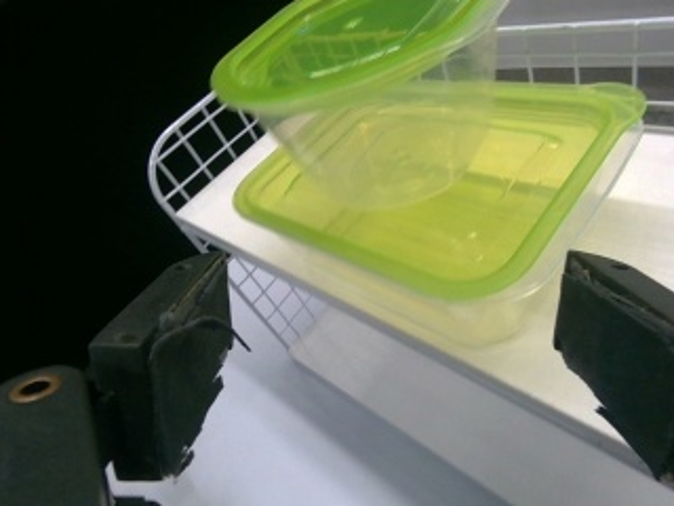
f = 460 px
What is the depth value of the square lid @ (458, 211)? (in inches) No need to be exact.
It's about 7 inches away.
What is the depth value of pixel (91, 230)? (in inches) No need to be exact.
It's about 44 inches away.
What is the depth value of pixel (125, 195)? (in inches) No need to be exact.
It's about 45 inches away.
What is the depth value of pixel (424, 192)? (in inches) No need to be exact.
It's about 7 inches away.
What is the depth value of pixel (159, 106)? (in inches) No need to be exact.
It's about 45 inches away.
